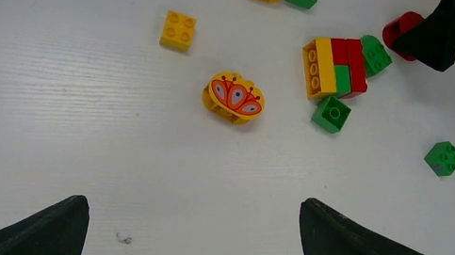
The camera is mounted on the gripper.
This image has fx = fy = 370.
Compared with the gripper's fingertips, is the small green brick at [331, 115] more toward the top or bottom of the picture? Top.
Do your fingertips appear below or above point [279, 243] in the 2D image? Above.
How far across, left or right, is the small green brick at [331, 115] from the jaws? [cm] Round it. 15 cm right.
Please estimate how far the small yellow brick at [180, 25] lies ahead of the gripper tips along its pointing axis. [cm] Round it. About 27 cm.
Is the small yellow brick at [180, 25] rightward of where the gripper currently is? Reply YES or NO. NO.
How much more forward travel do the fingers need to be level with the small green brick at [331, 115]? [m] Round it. About 0.23 m.
